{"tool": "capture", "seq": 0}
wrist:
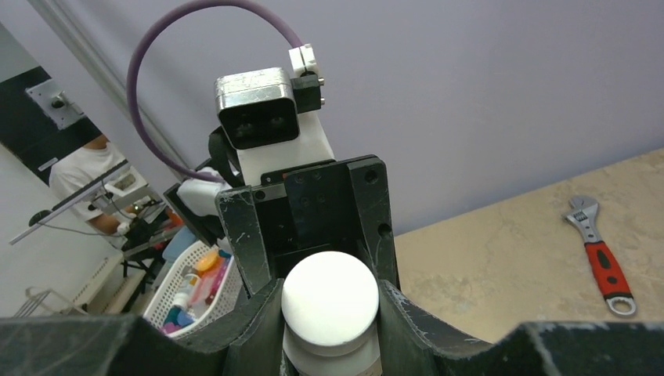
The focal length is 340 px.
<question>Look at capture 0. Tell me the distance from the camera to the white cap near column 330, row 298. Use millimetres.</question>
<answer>around 133 mm</answer>
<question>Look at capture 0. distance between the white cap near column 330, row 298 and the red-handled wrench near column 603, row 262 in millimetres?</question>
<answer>around 585 mm</answer>
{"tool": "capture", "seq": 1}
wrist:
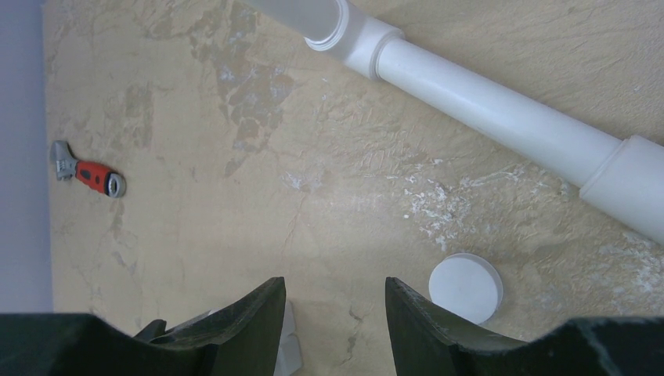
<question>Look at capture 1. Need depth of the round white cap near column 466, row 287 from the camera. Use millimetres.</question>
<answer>around 192 mm</answer>
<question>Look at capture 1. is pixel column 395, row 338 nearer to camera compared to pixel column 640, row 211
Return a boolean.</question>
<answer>true</answer>
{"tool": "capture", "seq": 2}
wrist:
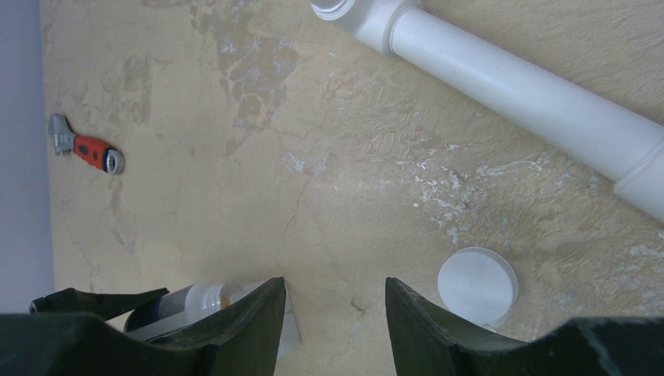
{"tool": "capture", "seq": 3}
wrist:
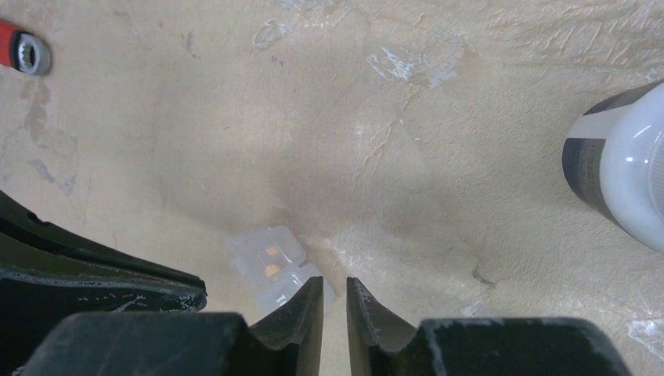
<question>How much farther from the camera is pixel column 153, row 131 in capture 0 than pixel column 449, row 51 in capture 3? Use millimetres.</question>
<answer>539 mm</answer>
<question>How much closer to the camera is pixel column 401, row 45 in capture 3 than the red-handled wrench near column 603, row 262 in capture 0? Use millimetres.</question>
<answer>363 mm</answer>
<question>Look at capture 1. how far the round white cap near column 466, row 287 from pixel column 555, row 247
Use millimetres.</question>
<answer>around 51 mm</answer>
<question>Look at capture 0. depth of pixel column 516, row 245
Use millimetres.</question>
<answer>around 646 mm</answer>
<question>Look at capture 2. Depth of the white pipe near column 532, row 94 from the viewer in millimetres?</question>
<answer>around 145 mm</answer>
